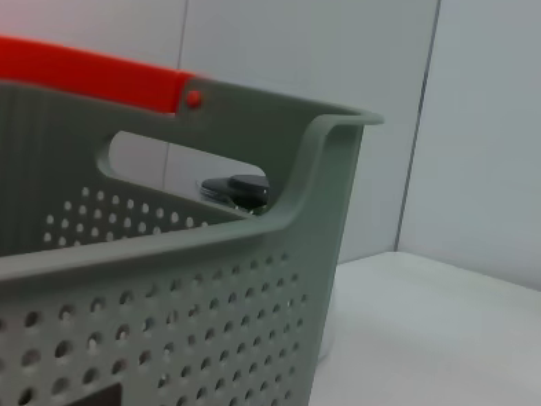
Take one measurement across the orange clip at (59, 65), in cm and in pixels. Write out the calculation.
Actual size ≈ 2.3 cm
Opposite edges: (56, 88), (63, 46)
Size in pixels = √((63 - 56)² + (88 - 46)²) = 43 px
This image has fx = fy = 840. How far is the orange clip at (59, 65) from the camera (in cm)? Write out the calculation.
Distance from the camera = focal length · actual size / size in pixels = 840 · 2.3 / 43 = 44.9 cm
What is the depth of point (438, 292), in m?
0.82
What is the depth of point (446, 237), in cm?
94.4
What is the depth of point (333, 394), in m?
0.55
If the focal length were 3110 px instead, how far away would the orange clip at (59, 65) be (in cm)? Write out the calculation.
Distance from the camera = focal length · actual size / size in pixels = 3110 · 2.3 / 43 = 166.3 cm
